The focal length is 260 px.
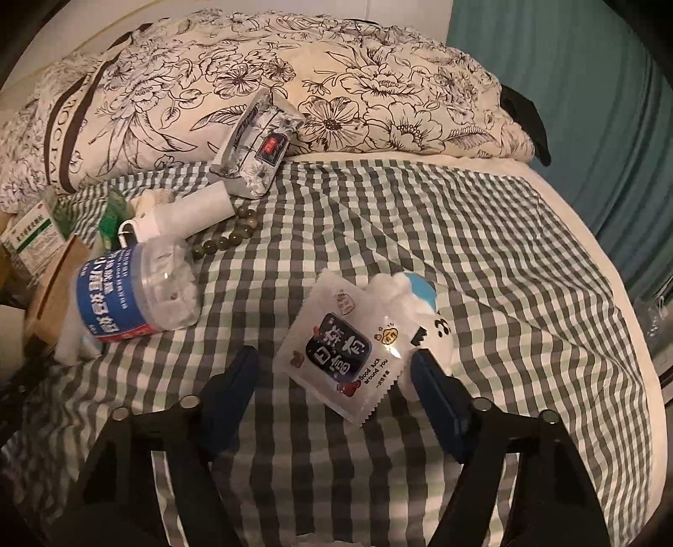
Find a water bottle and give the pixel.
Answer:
(134, 290)

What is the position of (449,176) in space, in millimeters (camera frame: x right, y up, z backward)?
(145, 135, -290)

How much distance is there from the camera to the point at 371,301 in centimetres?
13.0

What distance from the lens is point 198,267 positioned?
188 millimetres

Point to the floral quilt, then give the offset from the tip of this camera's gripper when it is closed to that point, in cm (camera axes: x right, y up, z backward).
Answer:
[378,84], offset (6.2, 33.3, -17.3)

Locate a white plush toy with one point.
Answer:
[420, 303]

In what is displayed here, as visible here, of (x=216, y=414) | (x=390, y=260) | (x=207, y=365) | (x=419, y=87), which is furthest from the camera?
(x=419, y=87)

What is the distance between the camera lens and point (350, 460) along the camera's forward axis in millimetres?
105

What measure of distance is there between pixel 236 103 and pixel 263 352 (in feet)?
1.022

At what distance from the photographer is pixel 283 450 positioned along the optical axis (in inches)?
4.38

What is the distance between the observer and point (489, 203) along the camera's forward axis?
10.71 inches

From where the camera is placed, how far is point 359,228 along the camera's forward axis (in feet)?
0.723

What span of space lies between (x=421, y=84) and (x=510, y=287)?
1.159 feet

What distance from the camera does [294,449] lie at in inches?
4.42

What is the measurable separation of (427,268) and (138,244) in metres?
0.205

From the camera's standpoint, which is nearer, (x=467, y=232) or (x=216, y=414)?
(x=216, y=414)

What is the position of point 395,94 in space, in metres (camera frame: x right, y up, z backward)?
(0.087, 0.282, -0.306)

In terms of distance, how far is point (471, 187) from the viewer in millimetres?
289

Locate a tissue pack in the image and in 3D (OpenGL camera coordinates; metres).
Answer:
[256, 142], at (-0.084, 0.147, -0.235)

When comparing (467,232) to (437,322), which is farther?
(467,232)

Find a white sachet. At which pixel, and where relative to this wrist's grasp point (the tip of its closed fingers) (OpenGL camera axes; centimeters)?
(348,349), offset (0.5, 0.3, 0.1)

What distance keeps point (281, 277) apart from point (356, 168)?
0.186 meters
